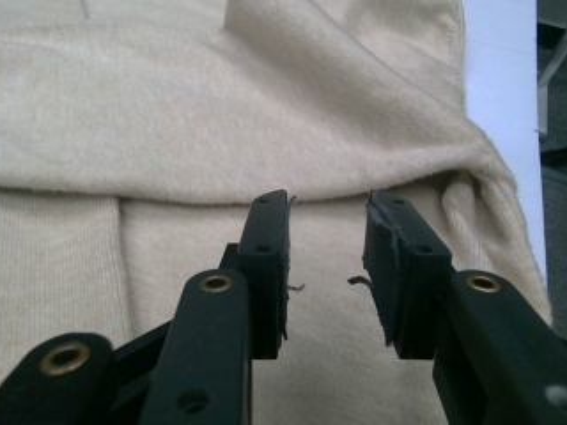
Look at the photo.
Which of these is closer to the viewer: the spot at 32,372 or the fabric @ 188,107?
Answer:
The spot at 32,372.
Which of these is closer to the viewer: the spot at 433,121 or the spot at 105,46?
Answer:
The spot at 433,121.
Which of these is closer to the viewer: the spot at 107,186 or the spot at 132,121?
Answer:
The spot at 107,186.
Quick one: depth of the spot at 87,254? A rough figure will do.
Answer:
14 centimeters.
